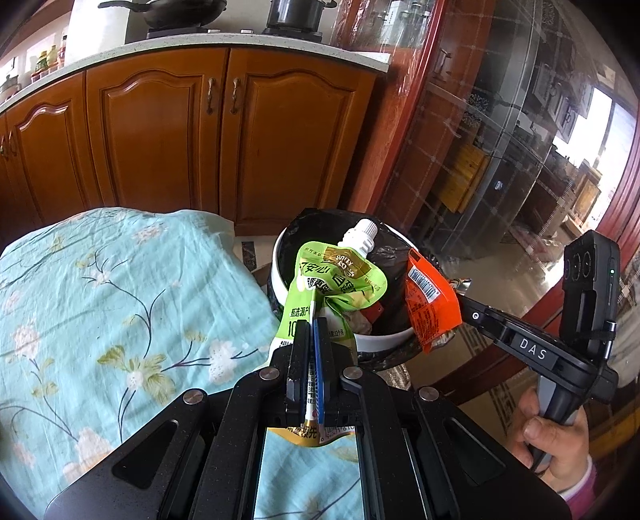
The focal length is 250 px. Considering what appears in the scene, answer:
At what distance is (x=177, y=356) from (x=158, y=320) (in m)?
0.045

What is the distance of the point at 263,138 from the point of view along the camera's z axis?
26.74 inches

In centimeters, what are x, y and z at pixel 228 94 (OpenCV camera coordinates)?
(-22.1, -46.7, 54.3)

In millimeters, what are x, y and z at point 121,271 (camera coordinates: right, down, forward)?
(-221, 10, 232)

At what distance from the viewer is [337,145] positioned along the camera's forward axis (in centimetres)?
75.3

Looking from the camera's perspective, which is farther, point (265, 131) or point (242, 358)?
point (265, 131)

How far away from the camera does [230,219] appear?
2.828ft

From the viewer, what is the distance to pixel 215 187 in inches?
29.72

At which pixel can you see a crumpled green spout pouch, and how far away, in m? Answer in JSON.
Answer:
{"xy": [339, 280], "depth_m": 0.132}

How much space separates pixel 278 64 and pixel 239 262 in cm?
58.9

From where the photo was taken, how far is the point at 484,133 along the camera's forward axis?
0.721 m

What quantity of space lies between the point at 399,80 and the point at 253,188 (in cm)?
62.1

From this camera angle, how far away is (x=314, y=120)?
67.2cm

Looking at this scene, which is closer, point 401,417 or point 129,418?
point 401,417

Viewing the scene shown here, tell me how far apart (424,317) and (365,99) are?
0.742 m

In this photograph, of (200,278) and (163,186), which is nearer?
(200,278)

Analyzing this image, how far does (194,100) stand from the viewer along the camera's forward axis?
0.524 meters

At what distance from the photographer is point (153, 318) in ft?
0.682
